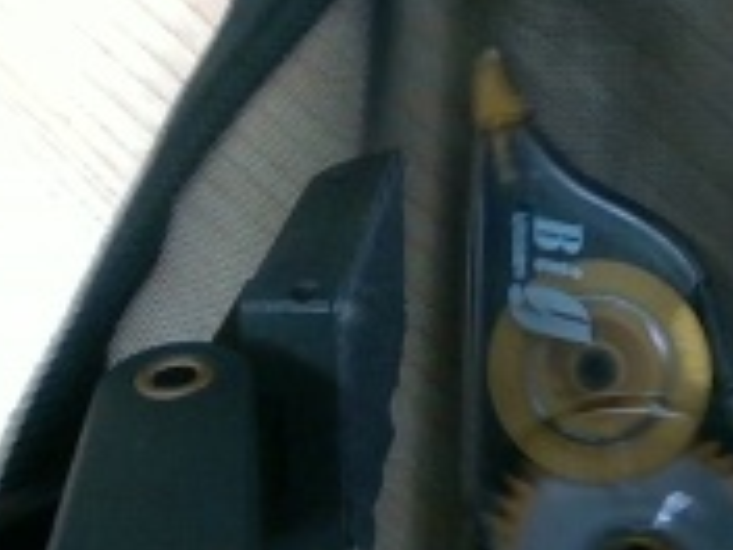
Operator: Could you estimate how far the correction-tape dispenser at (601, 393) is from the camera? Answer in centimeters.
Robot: About 11.1 centimeters
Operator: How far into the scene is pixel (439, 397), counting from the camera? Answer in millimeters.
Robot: About 126 millimeters
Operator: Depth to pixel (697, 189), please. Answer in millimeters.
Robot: About 141 millimeters
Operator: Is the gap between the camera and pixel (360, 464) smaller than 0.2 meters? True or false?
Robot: True
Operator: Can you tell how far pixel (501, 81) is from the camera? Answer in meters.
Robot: About 0.147 meters
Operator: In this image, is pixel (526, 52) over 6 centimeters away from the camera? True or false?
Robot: True
